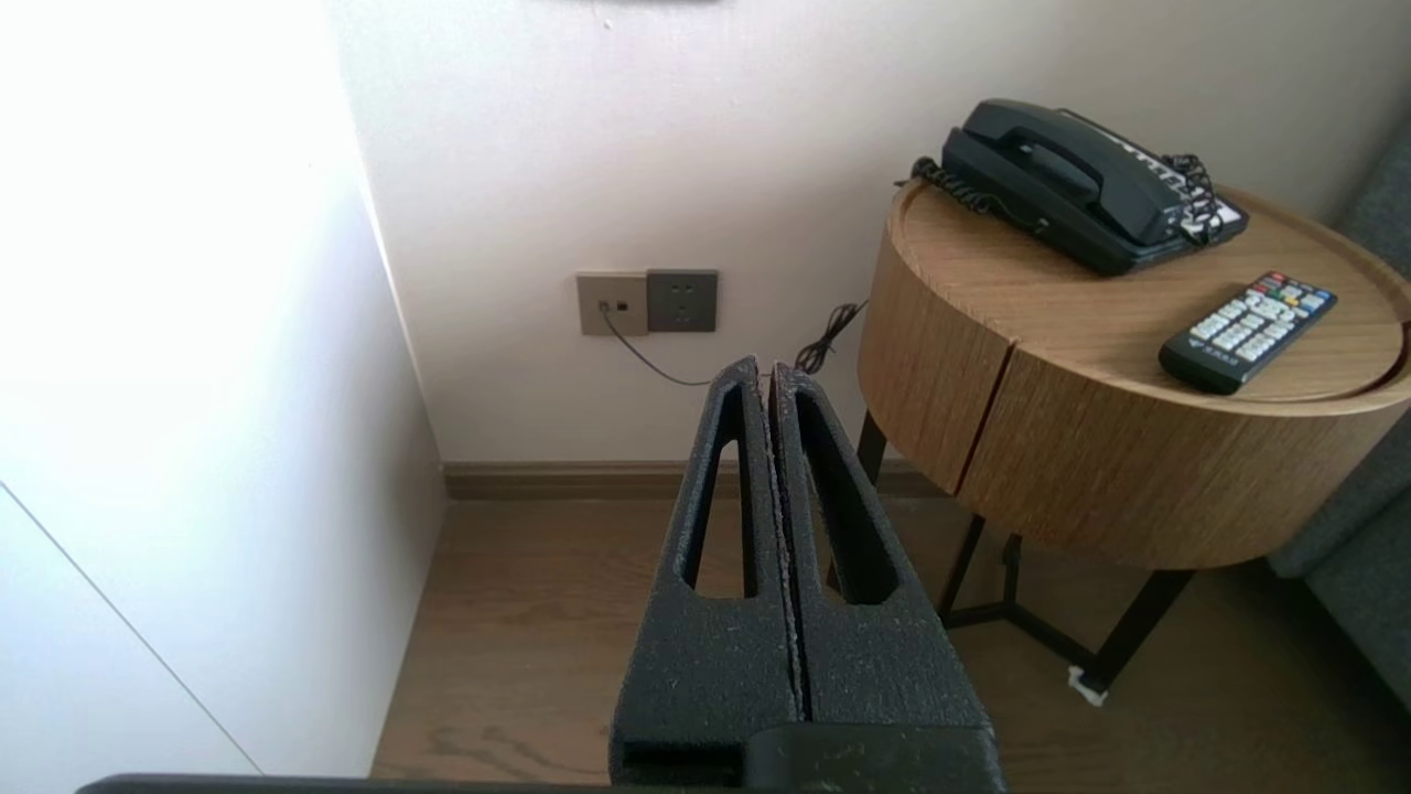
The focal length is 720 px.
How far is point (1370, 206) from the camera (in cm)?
81.4
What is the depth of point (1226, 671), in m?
0.965
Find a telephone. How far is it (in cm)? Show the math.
Location: (1119, 205)
Endpoints: (946, 142), (1221, 241)
Size in the image = √((1221 − 946)² + (241 − 142)²) = 292 px
Actual size ≈ 24.3 cm
Depth = focal length × actual size ÷ size in the image = 720 × 24.3 ÷ 292 = 59.9 cm
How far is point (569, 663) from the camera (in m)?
0.950
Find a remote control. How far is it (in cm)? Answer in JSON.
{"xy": [1217, 354], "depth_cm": 46.1}
